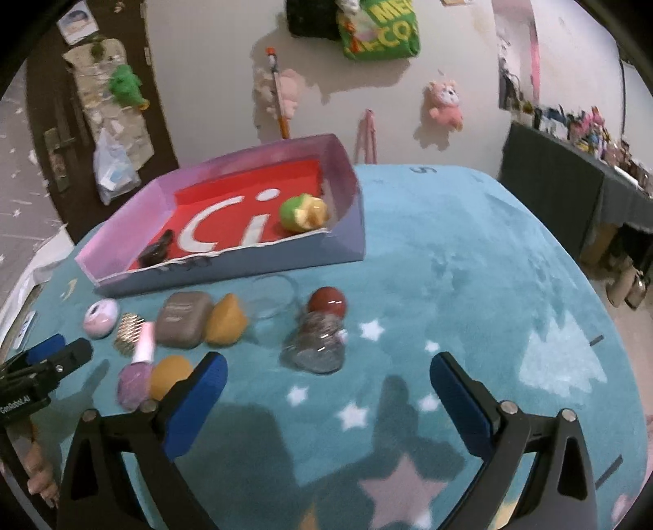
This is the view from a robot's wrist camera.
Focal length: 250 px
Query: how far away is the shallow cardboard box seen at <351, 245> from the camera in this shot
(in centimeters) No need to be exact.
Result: Somewhere near 20 centimeters.
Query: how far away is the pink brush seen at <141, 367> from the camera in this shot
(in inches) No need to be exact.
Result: Close to 5 inches.
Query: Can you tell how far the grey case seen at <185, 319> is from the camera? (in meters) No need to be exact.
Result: Around 0.16 meters.
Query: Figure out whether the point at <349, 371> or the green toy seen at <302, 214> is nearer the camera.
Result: Going with the point at <349, 371>.
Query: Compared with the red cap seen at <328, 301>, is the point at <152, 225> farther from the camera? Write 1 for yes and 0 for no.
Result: 1
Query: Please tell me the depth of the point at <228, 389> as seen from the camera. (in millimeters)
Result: It's about 141 millimeters away.
